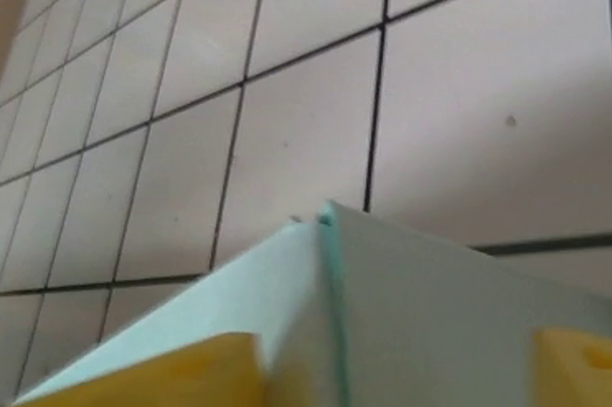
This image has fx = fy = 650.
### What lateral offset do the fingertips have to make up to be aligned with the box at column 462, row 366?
Right 1.1cm

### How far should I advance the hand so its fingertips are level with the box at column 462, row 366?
0.7cm

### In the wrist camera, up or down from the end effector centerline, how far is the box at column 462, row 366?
Down 0.8cm

